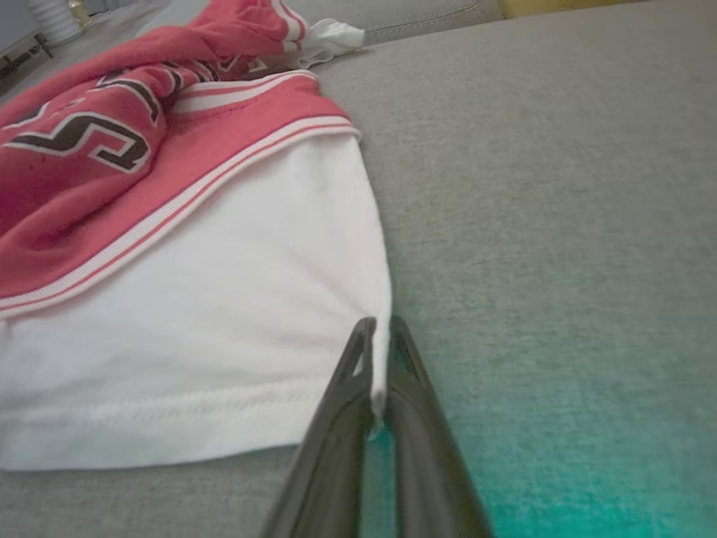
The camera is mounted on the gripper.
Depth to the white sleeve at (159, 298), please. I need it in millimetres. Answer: I'd estimate 124 millimetres.
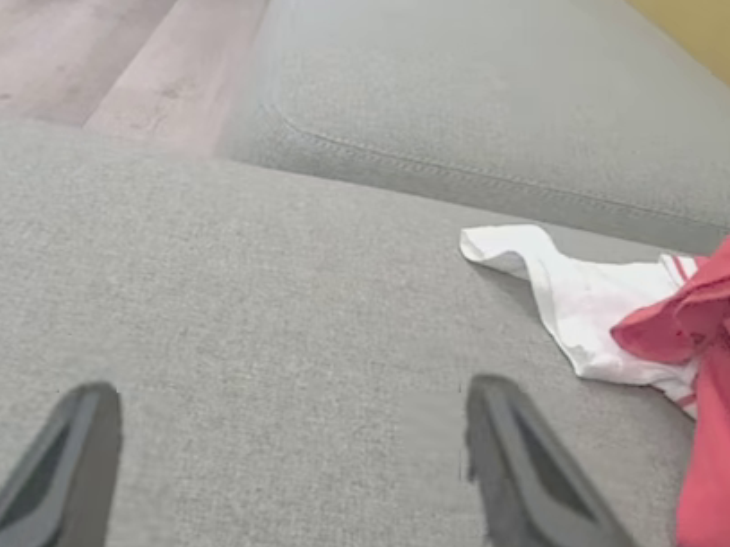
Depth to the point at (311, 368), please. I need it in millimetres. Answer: I'd estimate 320 millimetres.
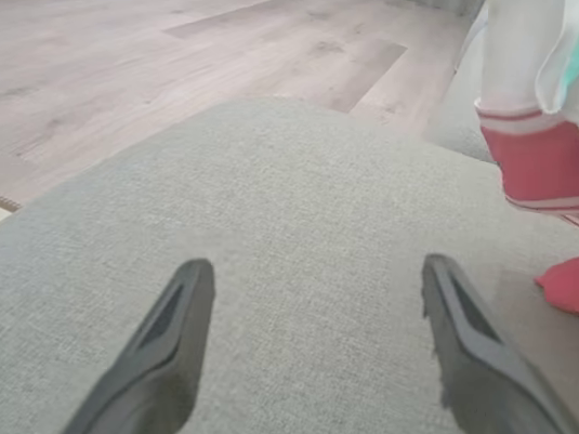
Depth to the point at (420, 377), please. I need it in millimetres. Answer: I'd estimate 260 millimetres.
